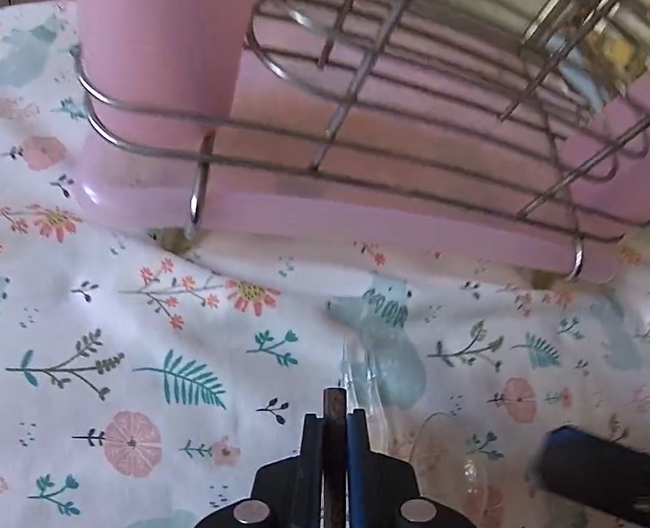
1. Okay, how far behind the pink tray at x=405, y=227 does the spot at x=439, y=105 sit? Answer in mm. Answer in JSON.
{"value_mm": 27}
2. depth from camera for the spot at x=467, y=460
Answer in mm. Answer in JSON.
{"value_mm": 160}
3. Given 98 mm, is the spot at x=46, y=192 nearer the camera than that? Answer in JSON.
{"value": false}
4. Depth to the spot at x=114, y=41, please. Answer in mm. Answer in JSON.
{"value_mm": 101}
